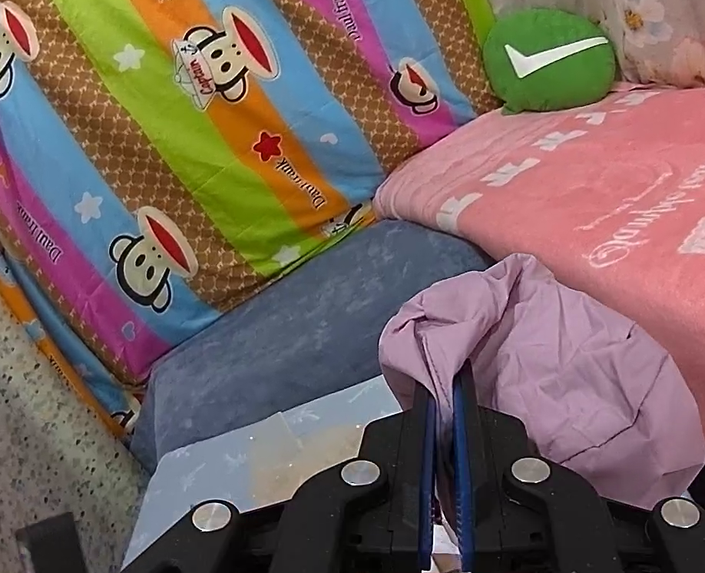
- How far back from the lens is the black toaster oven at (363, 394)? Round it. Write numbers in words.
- Not found.
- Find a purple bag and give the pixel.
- (566, 364)
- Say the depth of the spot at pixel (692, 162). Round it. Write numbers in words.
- Fifty-eight centimetres.
